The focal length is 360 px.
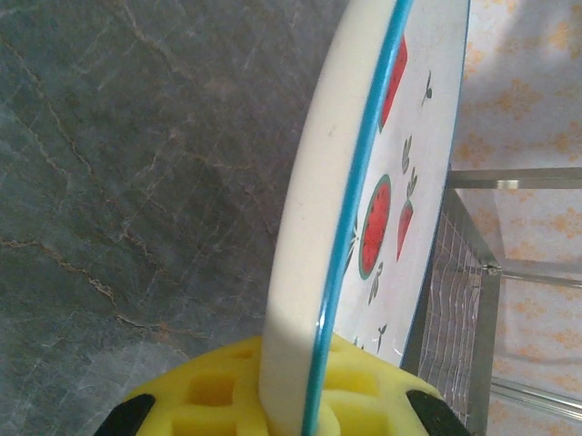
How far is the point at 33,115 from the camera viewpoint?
0.464ft

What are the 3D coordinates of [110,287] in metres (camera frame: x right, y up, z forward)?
(-0.083, -0.032, 0.167)

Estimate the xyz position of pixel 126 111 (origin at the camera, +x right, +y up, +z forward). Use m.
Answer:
(-0.077, 0.052, 0.171)

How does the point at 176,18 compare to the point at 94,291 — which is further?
the point at 176,18

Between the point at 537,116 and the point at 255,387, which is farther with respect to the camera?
the point at 537,116

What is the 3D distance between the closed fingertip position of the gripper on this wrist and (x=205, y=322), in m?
0.13

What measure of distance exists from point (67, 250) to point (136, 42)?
0.10 meters

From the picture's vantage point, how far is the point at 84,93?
15.6cm

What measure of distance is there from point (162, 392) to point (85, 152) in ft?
0.43

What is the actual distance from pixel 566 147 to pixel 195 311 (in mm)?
551

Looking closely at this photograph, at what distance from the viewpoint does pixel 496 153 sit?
548 millimetres

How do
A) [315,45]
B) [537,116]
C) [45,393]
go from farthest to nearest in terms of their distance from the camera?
[537,116], [315,45], [45,393]

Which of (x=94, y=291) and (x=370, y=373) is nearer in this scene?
(x=370, y=373)

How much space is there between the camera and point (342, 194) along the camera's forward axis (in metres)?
0.05

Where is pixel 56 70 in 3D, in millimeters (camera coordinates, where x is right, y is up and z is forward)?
(-96, 62, 147)

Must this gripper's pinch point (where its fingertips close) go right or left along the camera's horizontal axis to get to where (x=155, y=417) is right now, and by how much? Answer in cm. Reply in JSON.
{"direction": "left", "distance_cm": 2.2}

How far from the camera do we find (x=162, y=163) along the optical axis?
0.19 meters

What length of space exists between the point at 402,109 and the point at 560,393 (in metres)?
0.97

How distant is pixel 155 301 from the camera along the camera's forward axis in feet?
0.61

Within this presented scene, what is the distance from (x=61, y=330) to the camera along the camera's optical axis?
5.96 inches

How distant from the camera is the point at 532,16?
0.43 meters

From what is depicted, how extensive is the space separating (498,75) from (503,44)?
4.1 centimetres

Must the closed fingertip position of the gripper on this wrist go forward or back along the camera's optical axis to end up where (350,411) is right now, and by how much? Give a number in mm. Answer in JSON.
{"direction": "back", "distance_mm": 36}

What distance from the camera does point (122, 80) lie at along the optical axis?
0.553ft

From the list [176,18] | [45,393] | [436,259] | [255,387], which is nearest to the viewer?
[255,387]

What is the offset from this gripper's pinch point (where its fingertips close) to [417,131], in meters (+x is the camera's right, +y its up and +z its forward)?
(0.056, 0.073, 0.061)

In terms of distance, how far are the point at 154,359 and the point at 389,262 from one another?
0.13 m
